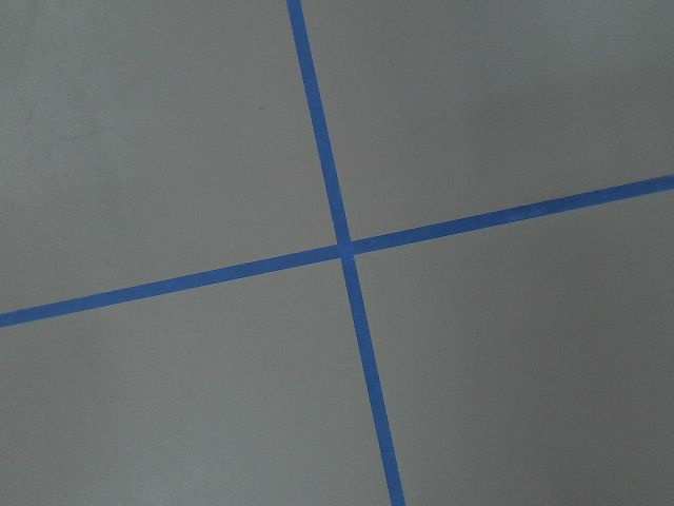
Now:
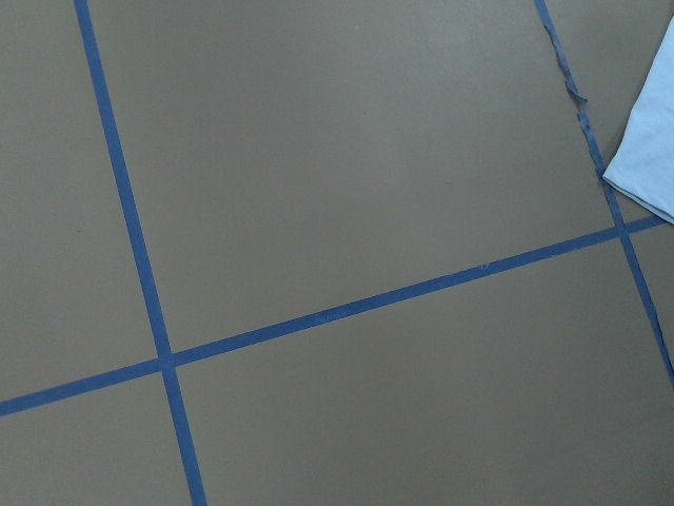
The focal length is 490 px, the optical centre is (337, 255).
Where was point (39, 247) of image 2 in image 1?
[221, 122]
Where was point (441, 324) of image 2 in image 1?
[655, 231]
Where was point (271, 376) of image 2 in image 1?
[453, 273]
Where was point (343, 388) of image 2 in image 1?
[532, 293]
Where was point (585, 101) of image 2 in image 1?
out of view
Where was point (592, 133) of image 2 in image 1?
out of view
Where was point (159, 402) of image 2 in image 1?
[337, 288]
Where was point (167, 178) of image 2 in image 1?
[351, 50]
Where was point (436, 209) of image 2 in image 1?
[664, 93]
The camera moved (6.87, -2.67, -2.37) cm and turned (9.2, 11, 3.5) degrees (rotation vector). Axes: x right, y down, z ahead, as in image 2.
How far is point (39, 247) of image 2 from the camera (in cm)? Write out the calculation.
Same point in image 1: (221, 122)
Lens distortion: small
With the camera's turn undone = (221, 122) rotated by (-9.2, -11, -3.5) degrees = (115, 208)
Disparity in x = 115 - 39 = 76 px
Pixels from centre = 115 - 337 = -222 px
Depth = (focal length * move right - pixels from centre * move ahead) / disparity = (490 * 6.87 - (-222) * (-2.37)) / 76 = (3366.3 - 526.14) / 76 = 2840.16 / 76 = 37.4 cm
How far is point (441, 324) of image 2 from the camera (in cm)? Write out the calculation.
Same point in image 1: (655, 231)
Lens distortion: small
With the camera's turn undone = (655, 231) rotated by (-9.2, -11, -3.5) degrees = (536, 294)
Disparity in x = 536 - 441 = 95 px
Pixels from centre = 536 - 337 = 199 px
Depth = (focal length * move right - pixels from centre * move ahead) / disparity = (490 * 6.87 - 199 * (-2.37)) / 95 = (3366.3 - (-471.63)) / 95 = 3837.93 / 95 = 40.4 cm
